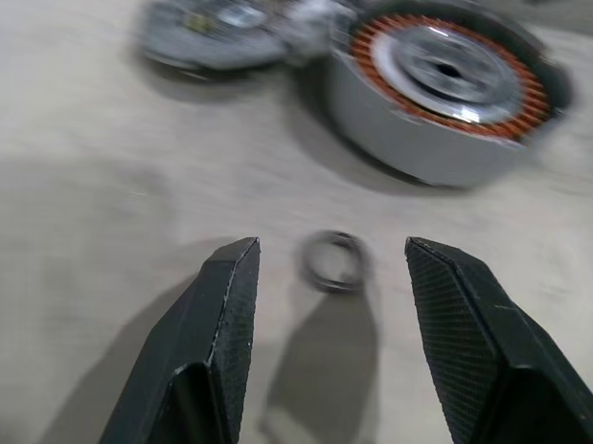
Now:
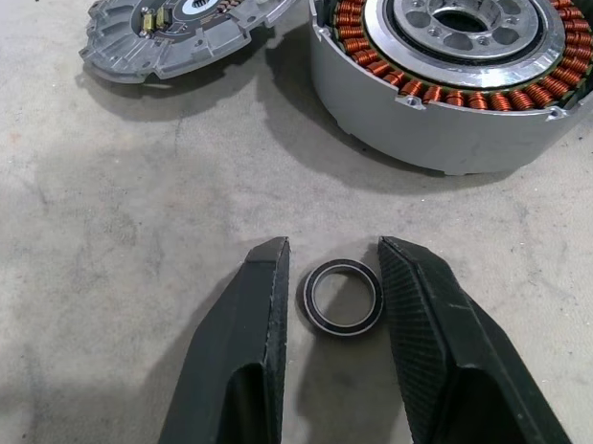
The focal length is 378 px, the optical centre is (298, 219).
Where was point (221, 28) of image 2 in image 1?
[260, 41]
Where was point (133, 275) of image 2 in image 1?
[156, 217]
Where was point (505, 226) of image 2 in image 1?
[465, 230]
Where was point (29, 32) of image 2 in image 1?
[84, 11]
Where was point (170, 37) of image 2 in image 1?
[214, 39]
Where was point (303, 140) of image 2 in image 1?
[312, 139]
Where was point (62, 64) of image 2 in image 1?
[111, 42]
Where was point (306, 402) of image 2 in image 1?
[293, 336]
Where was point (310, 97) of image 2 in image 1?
[321, 108]
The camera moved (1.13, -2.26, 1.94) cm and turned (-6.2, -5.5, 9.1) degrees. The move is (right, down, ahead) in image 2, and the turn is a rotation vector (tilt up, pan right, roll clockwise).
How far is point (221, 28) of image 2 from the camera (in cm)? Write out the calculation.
Match in image 1: (260, 41)
Lens distortion: small
Corrected for the turn = (260, 41) rotated by (6.2, 5.5, -9.1) degrees = (263, -4)
Shift in x = 263 − 221 = 42 px
Pixels from centre = 263 − 298 = -35 px
Depth = (focal length × move right − pixels from centre × move ahead) ÷ shift = (378 × 1.13 − (-35) × 1.94) ÷ 42 = (427.14 − (-67.9)) ÷ 42 = 495.04 ÷ 42 = 11.8 cm
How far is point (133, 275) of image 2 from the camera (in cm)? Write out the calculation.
Match in image 1: (156, 217)
Lens distortion: small
Corrected for the turn = (156, 217) rotated by (6.2, 5.5, -9.1) degrees = (194, 196)
Shift in y = 196 − 275 = -79 px
Pixels from centre = 196 − 219 = -23 px
Depth = (focal length × move down − pixels from centre × move ahead) ÷ shift = (378 × (-2.26) − (-23) × 1.94) ÷ (-79) = (-854.28 − (-44.62)) ÷ (-79) = -809.66 ÷ (-79) = 10.2 cm
